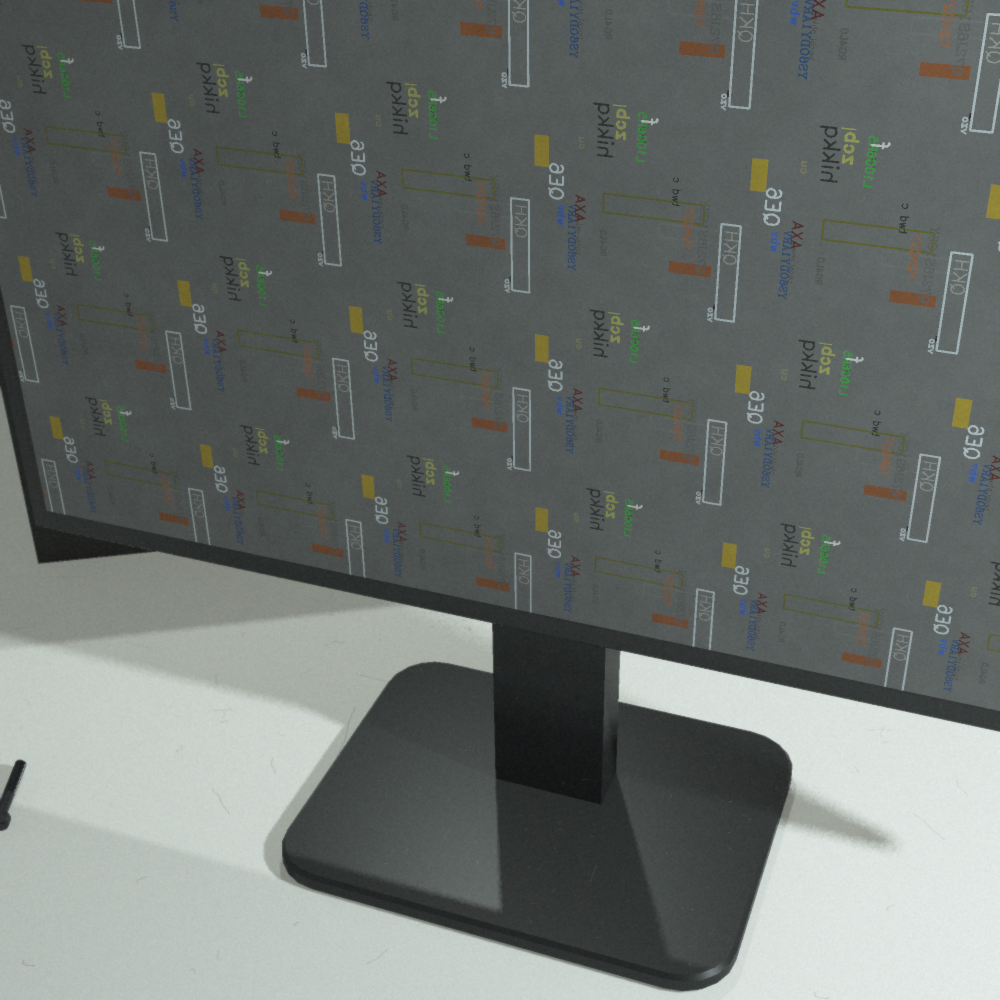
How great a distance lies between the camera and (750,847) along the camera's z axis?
2.356 feet

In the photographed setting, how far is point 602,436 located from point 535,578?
0.083m

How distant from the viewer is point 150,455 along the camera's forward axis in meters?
0.718

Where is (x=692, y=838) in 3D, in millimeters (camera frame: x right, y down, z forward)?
(91, 160, 724)

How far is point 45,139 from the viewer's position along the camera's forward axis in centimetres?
64.7

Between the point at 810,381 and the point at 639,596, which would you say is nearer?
the point at 810,381

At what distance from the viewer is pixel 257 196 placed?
623 mm

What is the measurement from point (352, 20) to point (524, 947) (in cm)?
39.8

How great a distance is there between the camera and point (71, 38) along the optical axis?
61.7 centimetres

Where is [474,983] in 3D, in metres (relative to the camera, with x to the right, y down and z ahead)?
(-0.011, 0.210, 0.666)

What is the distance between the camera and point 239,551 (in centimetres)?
73.0

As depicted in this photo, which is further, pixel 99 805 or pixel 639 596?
pixel 99 805

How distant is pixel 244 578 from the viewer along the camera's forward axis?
3.044 feet

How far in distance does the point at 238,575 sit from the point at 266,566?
8.18 inches

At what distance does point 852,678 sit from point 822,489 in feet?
0.300

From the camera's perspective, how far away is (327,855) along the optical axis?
718 millimetres

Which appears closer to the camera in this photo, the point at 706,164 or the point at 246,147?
the point at 706,164
